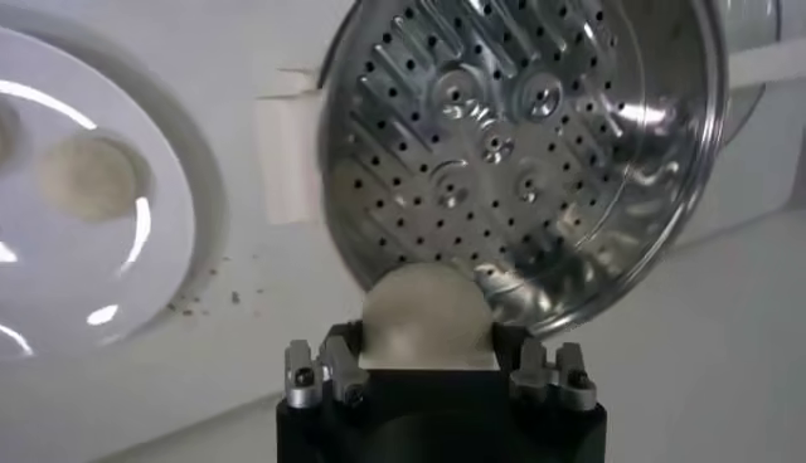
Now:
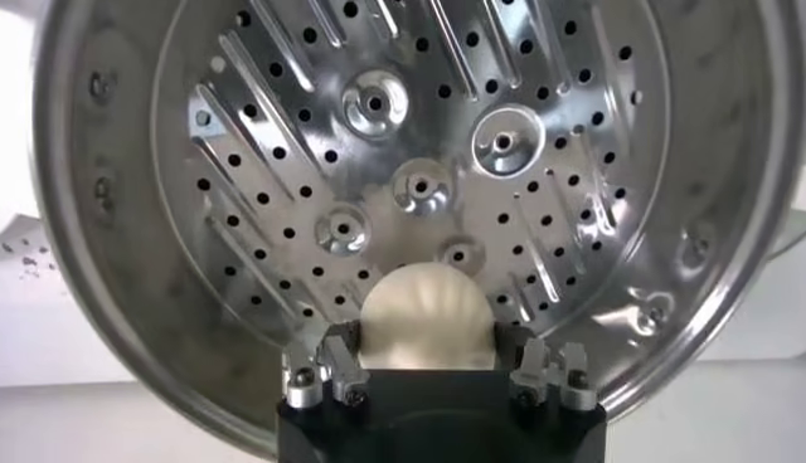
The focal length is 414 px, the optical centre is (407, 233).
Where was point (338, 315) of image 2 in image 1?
[457, 252]
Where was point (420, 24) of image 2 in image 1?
[474, 37]
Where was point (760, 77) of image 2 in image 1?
[687, 8]
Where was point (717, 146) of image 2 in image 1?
[674, 55]
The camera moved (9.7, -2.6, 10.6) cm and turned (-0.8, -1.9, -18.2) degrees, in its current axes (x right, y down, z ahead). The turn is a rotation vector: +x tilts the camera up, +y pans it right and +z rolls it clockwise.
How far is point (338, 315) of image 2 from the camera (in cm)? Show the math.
Same point in image 1: (457, 252)
Lens distortion: small
Without the rotation = (457, 252) rotated by (0.8, 1.9, 18.2) degrees = (463, 263)
Parallax in x = 463 − 338 = 125 px
Pixels from centre = 463 − 407 = 56 px
Depth = (focal length × move right − pixels from centre × move ahead) / parallax = (414 × 9.7 − 56 × 10.6) / 125 = (4015.8 − 593.6) / 125 = 3422.2 / 125 = 27.4 cm
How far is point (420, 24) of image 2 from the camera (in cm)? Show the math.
Same point in image 1: (474, 37)
Lens distortion: small
Without the rotation = (474, 37) rotated by (0.8, 1.9, 18.2) degrees = (548, 62)
Parallax in x = 548 − 420 = 128 px
Pixels from centre = 548 − 407 = 141 px
Depth = (focal length × move right − pixels from centre × move ahead) / parallax = (414 × 9.7 − 141 × 10.6) / 128 = (4015.8 − 1494.6) / 128 = 2521.2 / 128 = 19.7 cm
